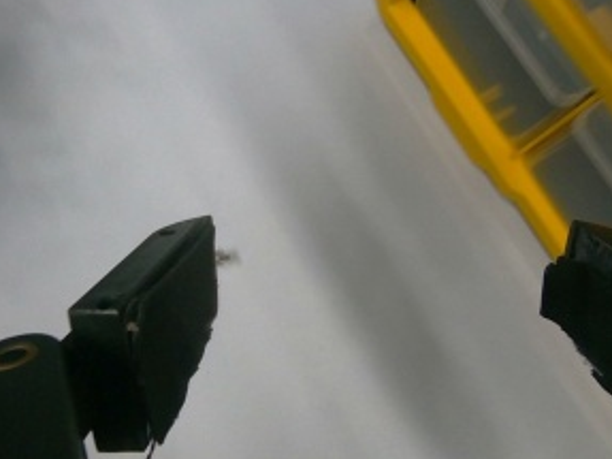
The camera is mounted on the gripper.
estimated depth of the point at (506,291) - 10.9 inches
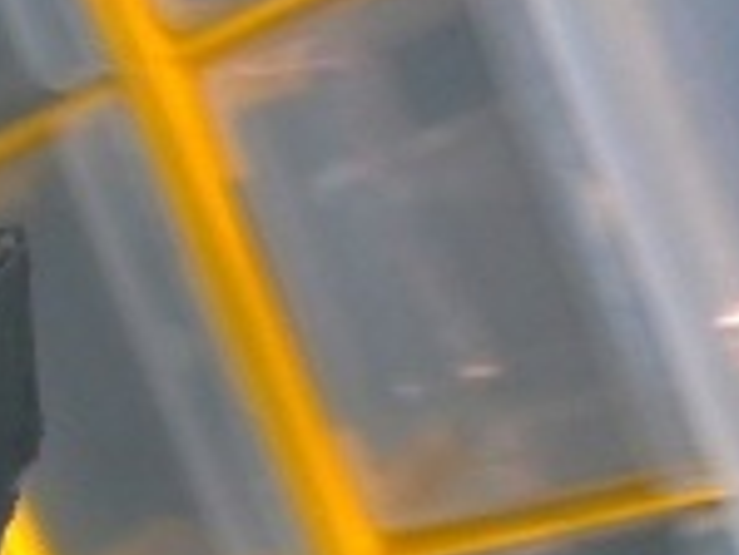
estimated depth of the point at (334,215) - 9.1 inches
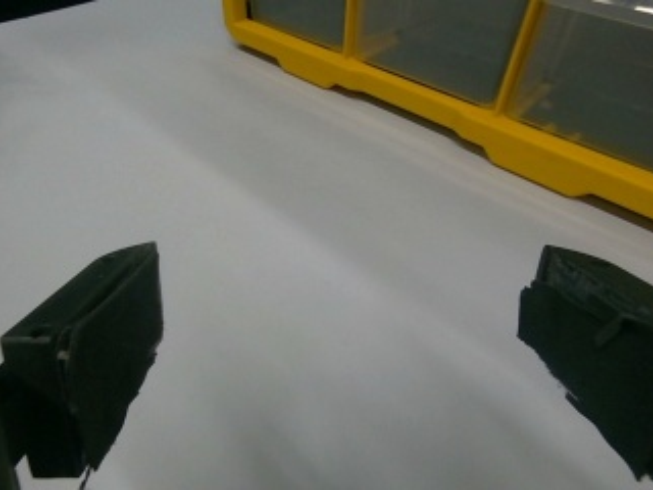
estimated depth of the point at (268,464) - 6.2 inches
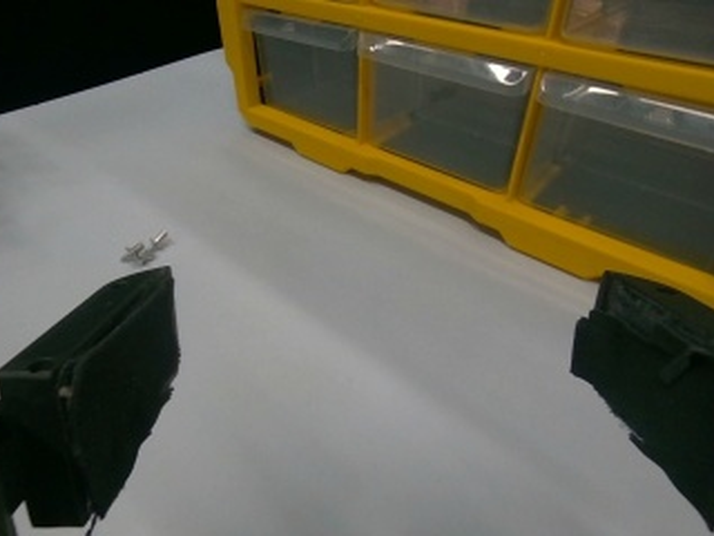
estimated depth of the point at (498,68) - 10.5 inches
